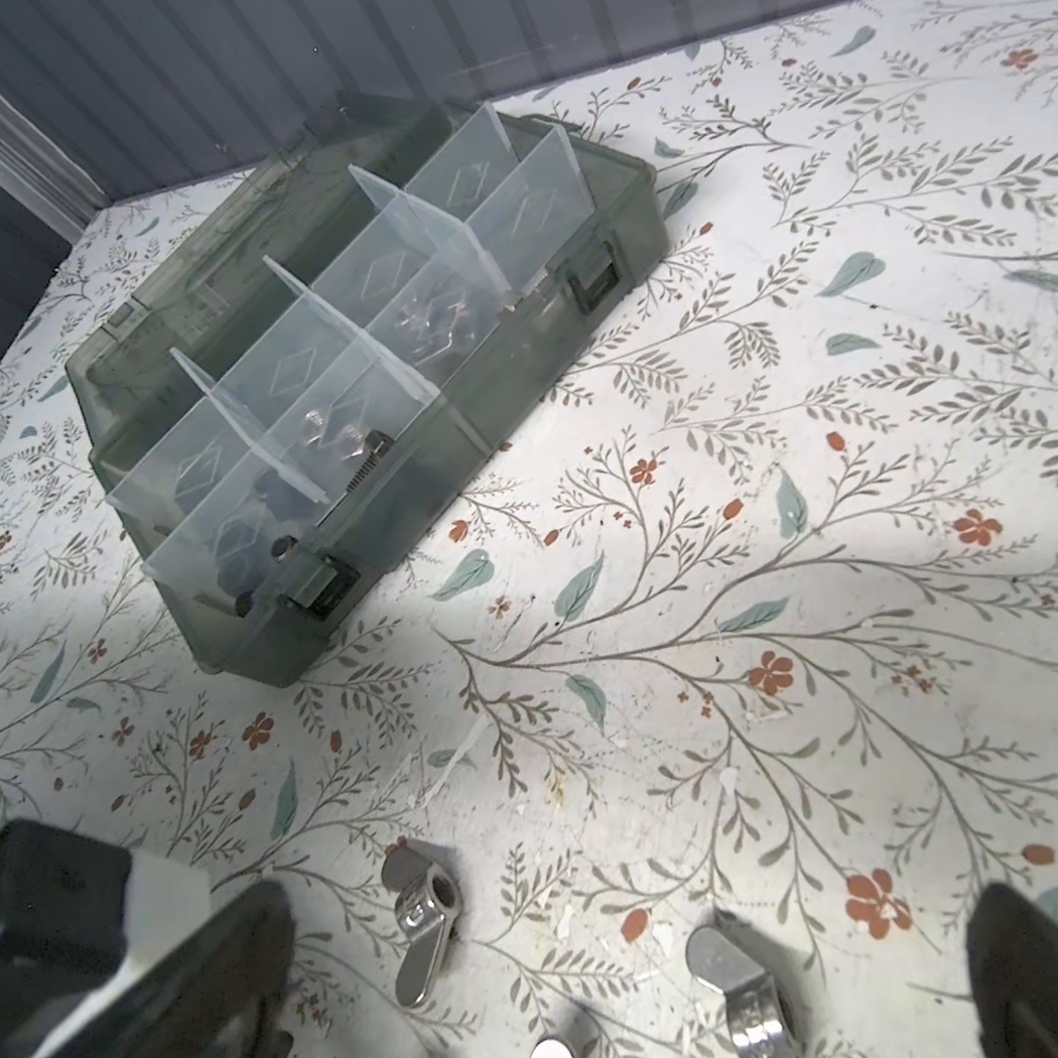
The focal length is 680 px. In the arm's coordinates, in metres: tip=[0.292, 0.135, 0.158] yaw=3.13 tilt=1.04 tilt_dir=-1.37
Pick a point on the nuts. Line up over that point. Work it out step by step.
Nuts: at (745, 999)
Where the gripper would land: (780, 943)
Gap right in the picture ≈ -0.010 m
Gap up in the picture ≈ -0.014 m
Picture right, in the arm's axes = (cos(yaw), sin(yaw)) = (cos(3.13), sin(3.13)) = (-1.000, 0.012)
Picture up, in the arm's axes = (-sin(yaw), cos(yaw)) = (-0.012, -1.000)
Move = gap right × picture right + gap up × picture up = -0.010 × (-1.000, 0.012) + (-0.014) × (-0.012, -1.000) = (0.010, 0.014) m
New position = tip + move = (0.292, 0.135) + (0.010, 0.014) = (0.302, 0.149) m
Distance to move = √(0.010² + 0.014²) = 0.017 m
Lined up before the move (within 0.02 m)? 0.017 < 0.02, so yes
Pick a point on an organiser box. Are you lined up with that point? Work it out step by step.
Organiser box: at (432, 488)
Where the gripper would land: (780, 943)
Gap right in the picture ≈ -0.139 m
Gap up in the picture ≈ 0.178 m
Picture right, in the arm's axes = (cos(yaw), sin(yaw)) = (cos(3.13), sin(3.13)) = (-1.000, 0.012)
Picture up, in the arm's axes = (-sin(yaw), cos(yaw)) = (-0.012, -1.000)
Move = gap right × picture right + gap up × picture up = -0.139 × (-1.000, 0.012) + 0.178 × (-0.012, -1.000) = (0.137, -0.180) m
New position = tip + move = (0.292, 0.135) + (0.137, -0.180) = (0.429, -0.045) m
Distance to move = √(0.137² + (-0.180)²) = 0.226 m
Lined up (within 0.02 m)? 0.226 ≥ 0.02, so no
